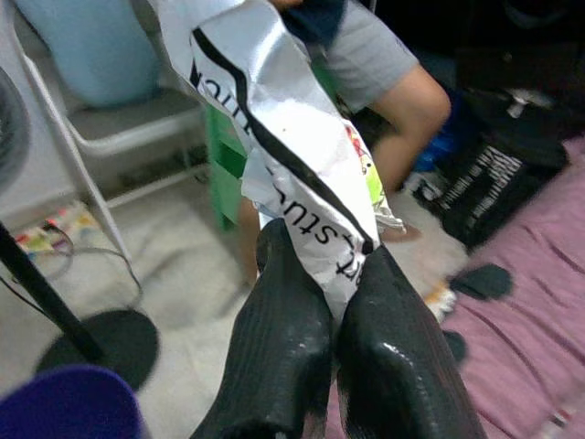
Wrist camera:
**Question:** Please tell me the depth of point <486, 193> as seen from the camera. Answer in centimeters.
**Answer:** 100.3

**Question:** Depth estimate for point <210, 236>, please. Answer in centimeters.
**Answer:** 120.8

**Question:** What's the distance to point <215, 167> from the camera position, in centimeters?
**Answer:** 106.6

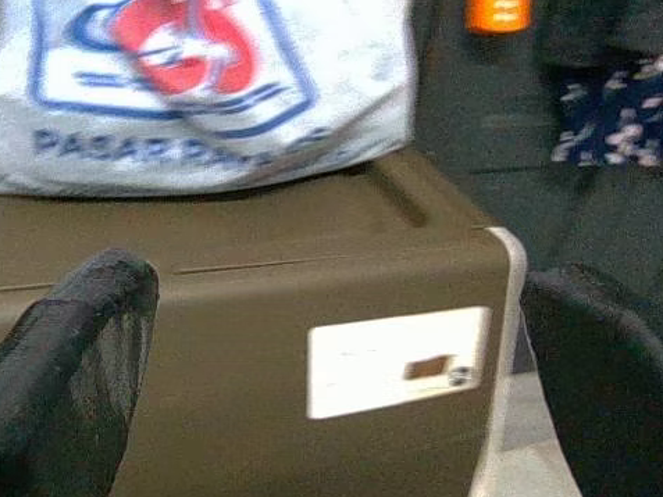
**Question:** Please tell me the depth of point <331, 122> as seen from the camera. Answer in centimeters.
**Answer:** 33.8

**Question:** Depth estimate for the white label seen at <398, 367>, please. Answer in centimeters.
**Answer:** 30.4

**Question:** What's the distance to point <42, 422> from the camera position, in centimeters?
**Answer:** 5.6

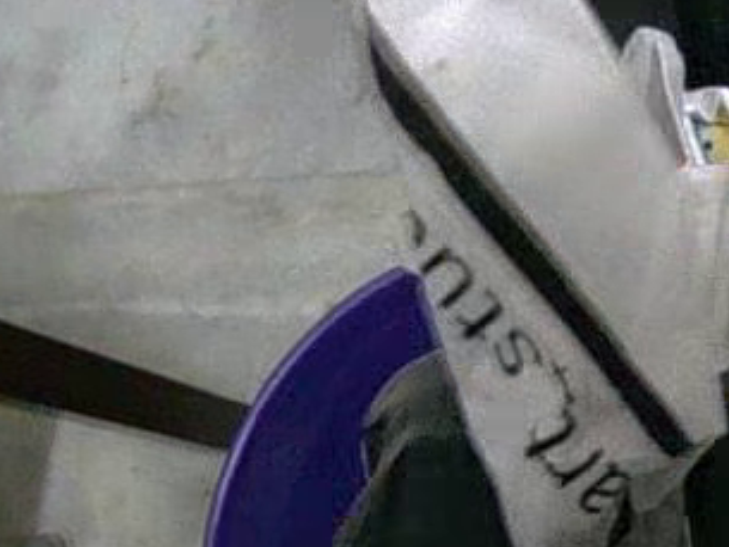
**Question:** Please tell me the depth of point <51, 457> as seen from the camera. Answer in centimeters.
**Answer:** 81.9

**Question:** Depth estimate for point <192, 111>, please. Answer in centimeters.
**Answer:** 85.4

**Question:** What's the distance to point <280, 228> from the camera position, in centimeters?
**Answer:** 79.1

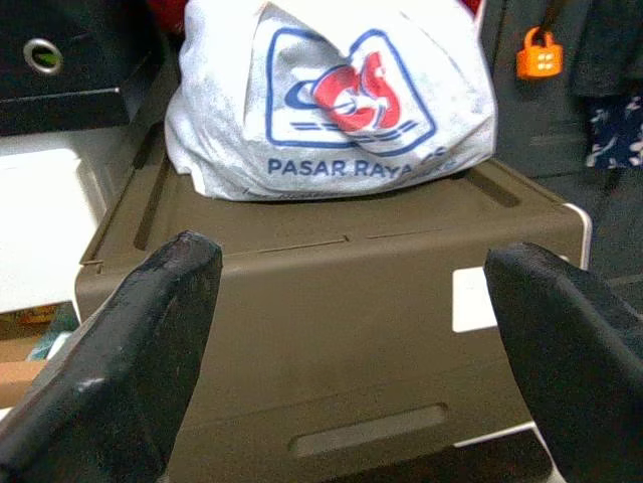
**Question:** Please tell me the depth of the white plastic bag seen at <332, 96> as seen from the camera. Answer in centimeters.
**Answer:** 33.5

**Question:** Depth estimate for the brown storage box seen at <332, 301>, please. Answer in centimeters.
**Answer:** 29.2

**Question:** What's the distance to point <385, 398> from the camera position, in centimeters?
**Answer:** 32.6

